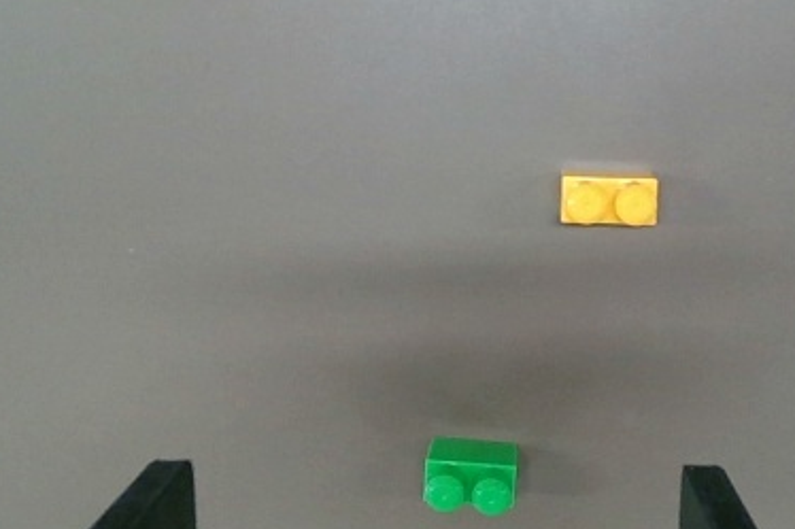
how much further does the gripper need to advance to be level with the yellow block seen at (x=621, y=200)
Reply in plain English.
Counting only the direction the gripper points, the yellow block seen at (x=621, y=200) is ahead of the jaw tips by 36.9cm.
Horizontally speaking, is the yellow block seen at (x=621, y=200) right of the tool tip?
yes
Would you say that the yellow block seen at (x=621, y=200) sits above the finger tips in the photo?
Yes.
